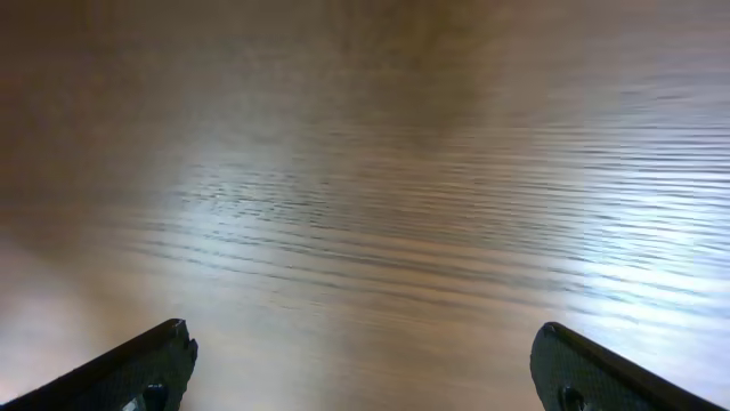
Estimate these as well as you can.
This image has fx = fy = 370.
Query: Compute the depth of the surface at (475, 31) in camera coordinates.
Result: around 105 mm
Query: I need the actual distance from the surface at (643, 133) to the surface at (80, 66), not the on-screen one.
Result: around 204 mm
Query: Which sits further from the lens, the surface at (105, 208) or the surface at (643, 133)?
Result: the surface at (105, 208)
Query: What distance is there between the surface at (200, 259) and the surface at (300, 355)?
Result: around 87 mm
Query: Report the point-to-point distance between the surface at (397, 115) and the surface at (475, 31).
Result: around 35 mm
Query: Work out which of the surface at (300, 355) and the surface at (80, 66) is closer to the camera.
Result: the surface at (80, 66)
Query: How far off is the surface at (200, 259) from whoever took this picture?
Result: around 201 mm
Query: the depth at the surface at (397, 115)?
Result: around 125 mm
